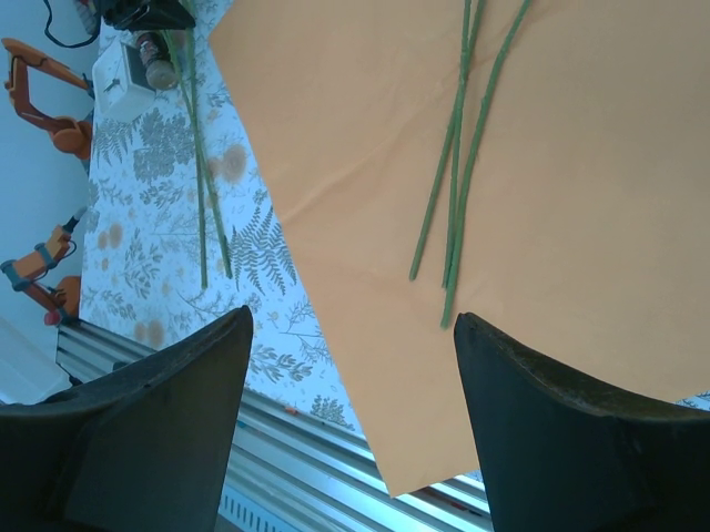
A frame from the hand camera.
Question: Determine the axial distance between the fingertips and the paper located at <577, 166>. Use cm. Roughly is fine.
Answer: 17

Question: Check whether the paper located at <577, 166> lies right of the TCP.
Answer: Yes.

